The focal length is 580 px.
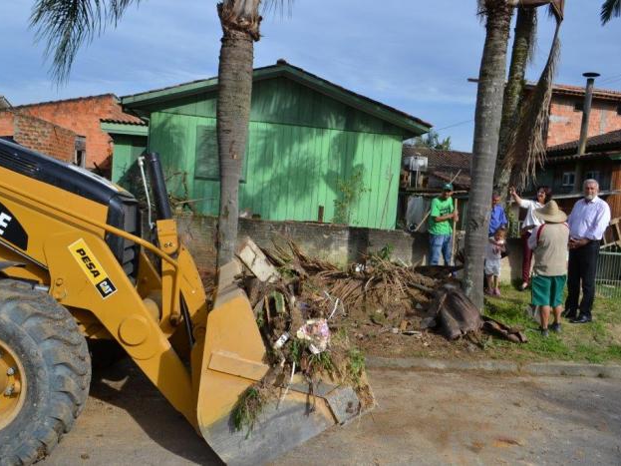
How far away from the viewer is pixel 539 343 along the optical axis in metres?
7.10

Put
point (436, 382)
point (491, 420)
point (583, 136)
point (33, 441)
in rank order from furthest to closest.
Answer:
point (583, 136), point (436, 382), point (491, 420), point (33, 441)

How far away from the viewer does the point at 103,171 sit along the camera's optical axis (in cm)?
2086

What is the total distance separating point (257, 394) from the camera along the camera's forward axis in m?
3.65

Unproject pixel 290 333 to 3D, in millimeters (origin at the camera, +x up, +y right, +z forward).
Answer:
(-672, -133, 3870)

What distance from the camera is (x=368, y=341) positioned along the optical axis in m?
6.84

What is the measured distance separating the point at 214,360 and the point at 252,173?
8.85 m

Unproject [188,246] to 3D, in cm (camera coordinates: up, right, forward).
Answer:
(-22, -195, 929)

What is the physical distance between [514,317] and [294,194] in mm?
5883

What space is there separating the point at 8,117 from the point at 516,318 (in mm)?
16902

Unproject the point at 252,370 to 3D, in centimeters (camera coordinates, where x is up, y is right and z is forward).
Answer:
(-88, -37, 372)

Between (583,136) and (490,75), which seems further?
(583,136)

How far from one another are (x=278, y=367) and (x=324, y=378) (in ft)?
1.08

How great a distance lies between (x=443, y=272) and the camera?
8676mm

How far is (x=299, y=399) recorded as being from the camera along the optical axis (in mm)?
3716

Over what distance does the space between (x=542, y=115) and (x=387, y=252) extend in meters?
3.24

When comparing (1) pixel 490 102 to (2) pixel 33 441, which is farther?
(1) pixel 490 102

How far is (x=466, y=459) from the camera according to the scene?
4202mm

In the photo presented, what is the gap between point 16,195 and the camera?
3865mm

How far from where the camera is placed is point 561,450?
4.45 metres

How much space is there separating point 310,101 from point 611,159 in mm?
13487

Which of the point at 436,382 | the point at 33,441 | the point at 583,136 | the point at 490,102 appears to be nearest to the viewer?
the point at 33,441

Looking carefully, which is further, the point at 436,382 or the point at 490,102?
the point at 490,102
